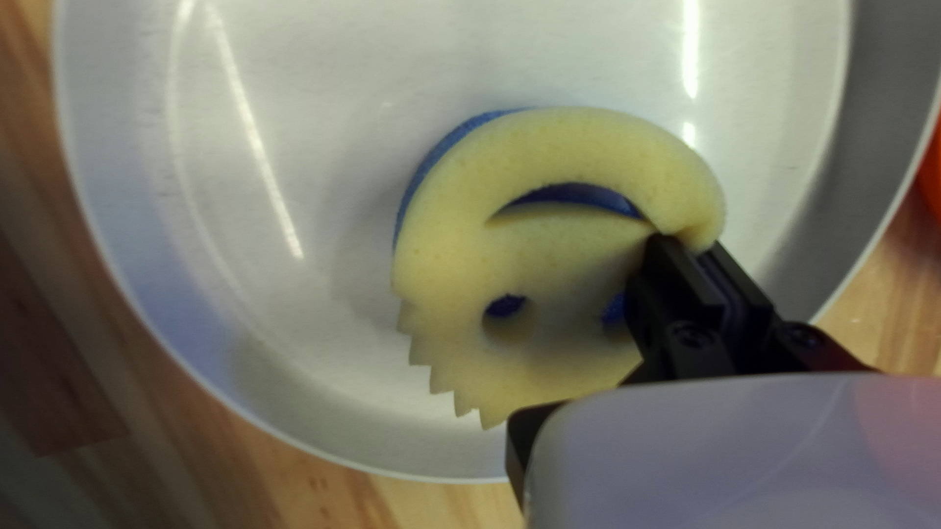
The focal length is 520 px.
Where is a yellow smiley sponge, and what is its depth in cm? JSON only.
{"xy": [549, 244], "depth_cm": 14.4}
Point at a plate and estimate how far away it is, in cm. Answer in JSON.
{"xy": [324, 391], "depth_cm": 19.4}
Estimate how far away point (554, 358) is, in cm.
16.2
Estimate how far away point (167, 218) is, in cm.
15.6
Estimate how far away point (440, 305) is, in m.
0.150
